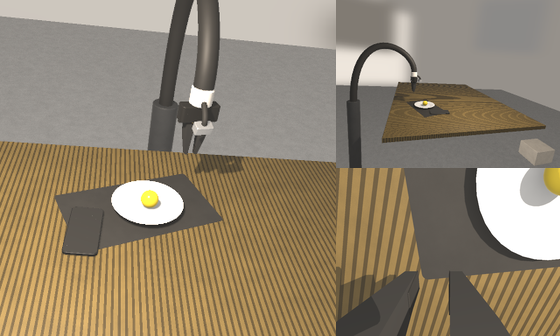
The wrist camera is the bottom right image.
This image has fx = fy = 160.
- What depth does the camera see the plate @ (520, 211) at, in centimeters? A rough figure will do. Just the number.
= 18
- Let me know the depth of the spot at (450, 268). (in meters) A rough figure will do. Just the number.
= 0.21
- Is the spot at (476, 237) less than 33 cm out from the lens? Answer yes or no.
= Yes
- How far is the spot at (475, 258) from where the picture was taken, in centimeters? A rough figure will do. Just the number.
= 20
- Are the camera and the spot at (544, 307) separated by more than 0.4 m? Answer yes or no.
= No
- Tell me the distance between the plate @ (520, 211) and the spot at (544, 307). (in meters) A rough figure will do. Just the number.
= 0.14
